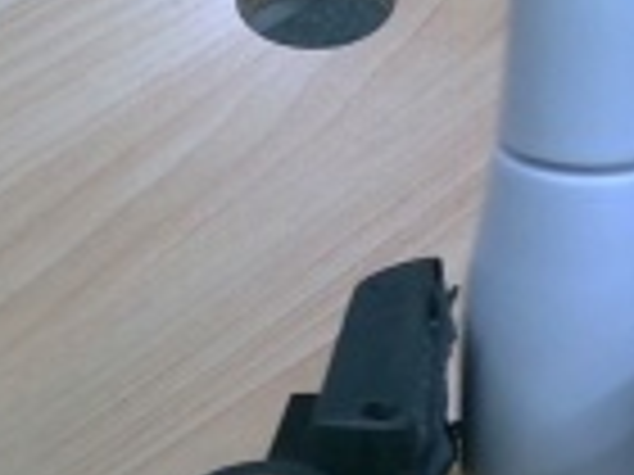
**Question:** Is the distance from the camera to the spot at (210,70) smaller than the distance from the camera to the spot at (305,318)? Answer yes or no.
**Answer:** no

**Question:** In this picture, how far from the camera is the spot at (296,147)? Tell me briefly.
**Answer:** 0.276 metres, roughly.

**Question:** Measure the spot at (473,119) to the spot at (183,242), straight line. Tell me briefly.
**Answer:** Somewhere around 0.087 metres.

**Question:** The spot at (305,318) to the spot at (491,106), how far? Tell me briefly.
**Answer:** Looks like 0.087 metres.

